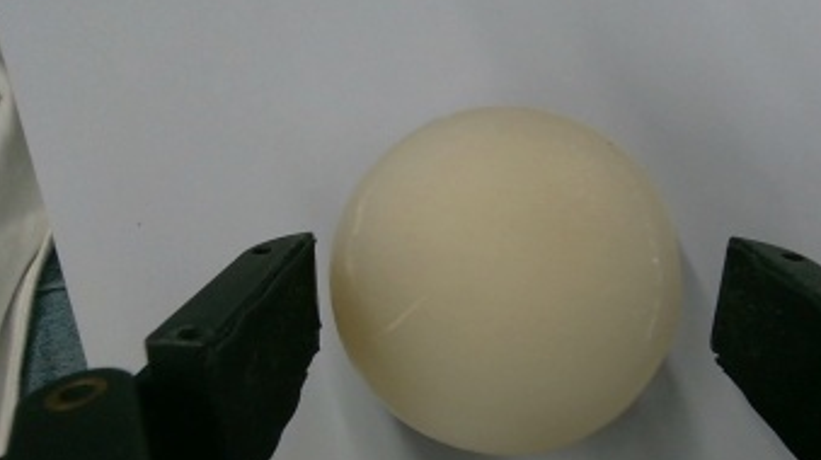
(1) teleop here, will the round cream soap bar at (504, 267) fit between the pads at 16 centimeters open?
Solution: Yes
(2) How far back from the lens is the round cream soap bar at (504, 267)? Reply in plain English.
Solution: The distance from the camera to the round cream soap bar at (504, 267) is 9.3 centimeters.
